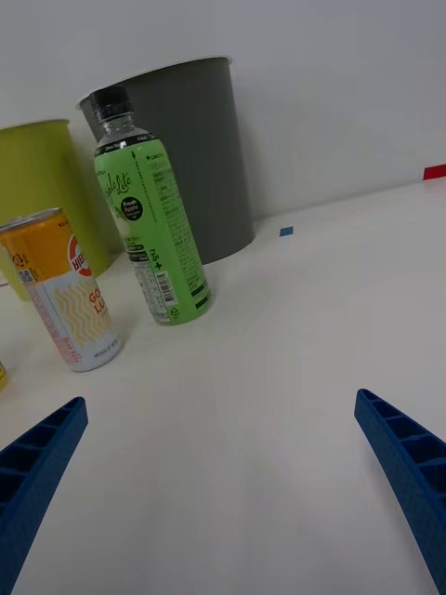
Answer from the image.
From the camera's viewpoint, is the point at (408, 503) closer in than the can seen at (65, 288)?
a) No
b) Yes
b) Yes
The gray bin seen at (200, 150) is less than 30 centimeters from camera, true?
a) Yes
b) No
b) No
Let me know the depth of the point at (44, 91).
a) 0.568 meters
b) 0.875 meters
a) 0.568 meters
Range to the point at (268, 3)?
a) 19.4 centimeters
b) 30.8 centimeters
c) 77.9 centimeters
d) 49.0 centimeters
d) 49.0 centimeters
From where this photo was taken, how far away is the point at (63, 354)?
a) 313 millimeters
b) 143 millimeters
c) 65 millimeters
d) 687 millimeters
a) 313 millimeters
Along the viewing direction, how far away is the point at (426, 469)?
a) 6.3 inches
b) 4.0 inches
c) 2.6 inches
b) 4.0 inches
